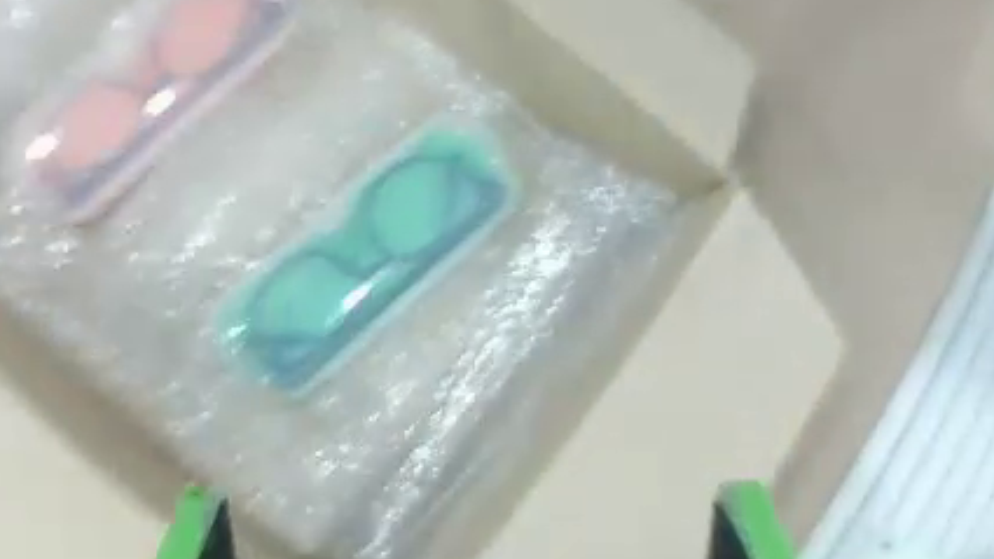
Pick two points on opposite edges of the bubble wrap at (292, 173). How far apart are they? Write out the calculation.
Actual span ≈ 24.3 cm
Opposite edges: (120, 396), (407, 26)
Span in pixels = √((407 − 120)² + (396 − 26)²) = 468 px
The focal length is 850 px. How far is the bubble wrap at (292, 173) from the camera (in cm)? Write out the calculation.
Depth = focal length × actual span / span in pixels = 850 × 24.3 / 468 = 44.1 cm
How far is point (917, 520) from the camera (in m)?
0.581
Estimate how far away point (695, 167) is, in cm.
40.4
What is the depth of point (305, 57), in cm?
43.3
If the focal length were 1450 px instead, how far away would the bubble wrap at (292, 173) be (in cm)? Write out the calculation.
Depth = focal length × actual span / span in pixels = 1450 × 24.3 / 468 = 75.3 cm
